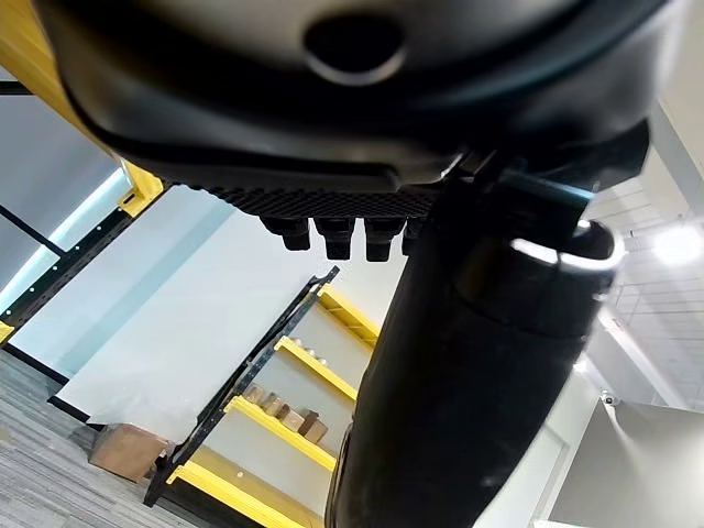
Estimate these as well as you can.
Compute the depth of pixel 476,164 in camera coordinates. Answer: ~6.3cm
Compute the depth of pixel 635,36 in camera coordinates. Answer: ~4.8cm
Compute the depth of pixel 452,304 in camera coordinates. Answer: ~7.0cm
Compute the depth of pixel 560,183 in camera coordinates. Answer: ~6.2cm
